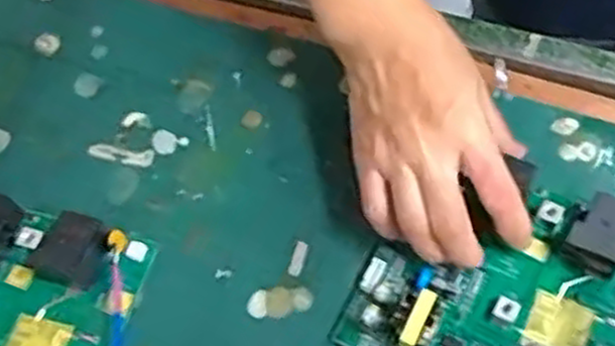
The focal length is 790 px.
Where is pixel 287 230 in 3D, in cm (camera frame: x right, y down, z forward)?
(-0.9, 2.9, 40.5)

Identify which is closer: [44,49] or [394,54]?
[394,54]

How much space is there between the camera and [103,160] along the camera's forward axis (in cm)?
43.8

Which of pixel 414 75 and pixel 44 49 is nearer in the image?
pixel 414 75

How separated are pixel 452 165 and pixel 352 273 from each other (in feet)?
0.262

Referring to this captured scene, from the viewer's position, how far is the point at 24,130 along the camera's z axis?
45.3 centimetres

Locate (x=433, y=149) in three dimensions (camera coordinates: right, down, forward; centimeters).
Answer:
(5.6, -1.0, 34.5)

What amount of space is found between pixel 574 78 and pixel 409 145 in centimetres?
12.9

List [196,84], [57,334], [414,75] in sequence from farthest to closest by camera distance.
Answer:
[196,84], [57,334], [414,75]

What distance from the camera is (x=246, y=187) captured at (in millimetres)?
419

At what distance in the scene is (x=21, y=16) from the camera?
490 millimetres

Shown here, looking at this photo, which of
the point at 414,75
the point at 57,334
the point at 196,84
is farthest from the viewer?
the point at 196,84

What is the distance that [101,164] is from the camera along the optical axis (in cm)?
43.7

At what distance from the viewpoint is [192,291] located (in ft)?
1.311

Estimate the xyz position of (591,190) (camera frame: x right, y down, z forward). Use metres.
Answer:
(0.147, 0.009, 0.395)

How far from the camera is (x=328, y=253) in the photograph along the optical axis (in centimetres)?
39.7

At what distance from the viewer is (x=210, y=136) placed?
0.436 m

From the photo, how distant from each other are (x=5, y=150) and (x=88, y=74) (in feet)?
0.200

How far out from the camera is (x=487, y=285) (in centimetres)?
37.3

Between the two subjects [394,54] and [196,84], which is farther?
[196,84]

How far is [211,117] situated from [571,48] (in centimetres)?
20.0

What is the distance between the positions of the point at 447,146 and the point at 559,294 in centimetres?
9.4

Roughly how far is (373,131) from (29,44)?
23.1 centimetres
